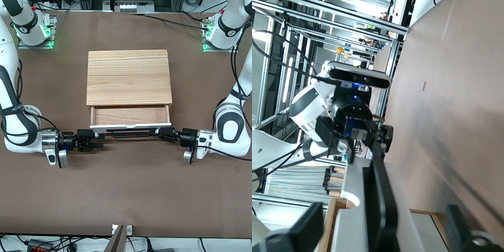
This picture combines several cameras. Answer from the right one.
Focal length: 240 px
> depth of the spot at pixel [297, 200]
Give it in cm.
I'd say 148 cm.
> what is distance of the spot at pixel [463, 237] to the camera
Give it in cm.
Depth: 11 cm.
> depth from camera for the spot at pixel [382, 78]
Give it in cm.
Estimated at 40 cm.
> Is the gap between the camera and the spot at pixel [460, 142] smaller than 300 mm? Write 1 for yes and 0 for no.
0
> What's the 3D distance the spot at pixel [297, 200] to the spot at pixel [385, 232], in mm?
1440 mm or so.
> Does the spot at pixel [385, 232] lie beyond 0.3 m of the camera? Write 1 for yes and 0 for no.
0
